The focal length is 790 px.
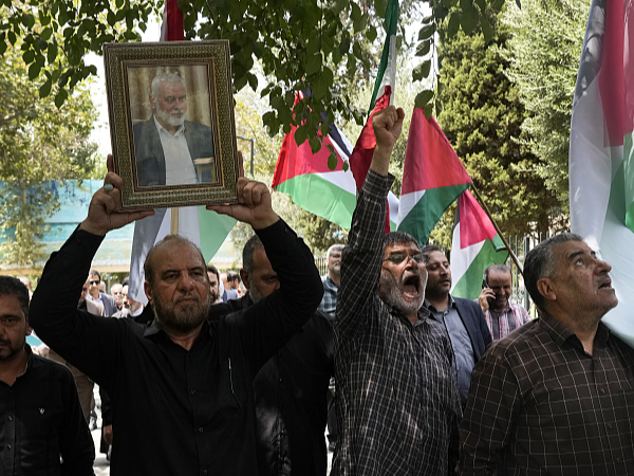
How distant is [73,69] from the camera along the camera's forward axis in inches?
200

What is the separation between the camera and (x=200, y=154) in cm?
305

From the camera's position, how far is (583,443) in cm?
322

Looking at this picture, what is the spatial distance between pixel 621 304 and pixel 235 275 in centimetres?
1530

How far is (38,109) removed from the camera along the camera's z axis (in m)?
20.3

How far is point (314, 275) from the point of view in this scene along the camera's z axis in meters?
3.21

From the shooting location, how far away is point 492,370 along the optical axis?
3355 millimetres

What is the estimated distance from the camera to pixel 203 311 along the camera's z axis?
3192 mm

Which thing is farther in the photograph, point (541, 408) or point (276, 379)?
point (276, 379)

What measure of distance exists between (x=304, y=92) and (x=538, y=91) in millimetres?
14894

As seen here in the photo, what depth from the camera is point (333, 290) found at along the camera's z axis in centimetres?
841

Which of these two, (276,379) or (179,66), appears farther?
(276,379)

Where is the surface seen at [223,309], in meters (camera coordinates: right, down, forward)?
(-0.53, 0.40, 4.42)

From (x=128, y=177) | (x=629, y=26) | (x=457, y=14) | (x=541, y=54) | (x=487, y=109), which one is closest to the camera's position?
(x=128, y=177)

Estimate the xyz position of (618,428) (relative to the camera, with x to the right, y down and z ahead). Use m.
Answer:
(1.24, 0.78, 3.26)

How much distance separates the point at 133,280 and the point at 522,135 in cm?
1917

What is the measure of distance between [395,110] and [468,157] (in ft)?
72.0

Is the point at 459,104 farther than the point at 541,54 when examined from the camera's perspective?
Yes

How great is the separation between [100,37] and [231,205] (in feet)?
8.12

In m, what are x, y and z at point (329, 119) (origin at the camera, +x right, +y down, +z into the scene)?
(0.08, -0.76, 5.02)

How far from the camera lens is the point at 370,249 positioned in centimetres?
342

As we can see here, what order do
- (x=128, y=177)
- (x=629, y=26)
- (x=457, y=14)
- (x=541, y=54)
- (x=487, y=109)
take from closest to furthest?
1. (x=128, y=177)
2. (x=457, y=14)
3. (x=629, y=26)
4. (x=541, y=54)
5. (x=487, y=109)

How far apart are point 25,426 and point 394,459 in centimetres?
165
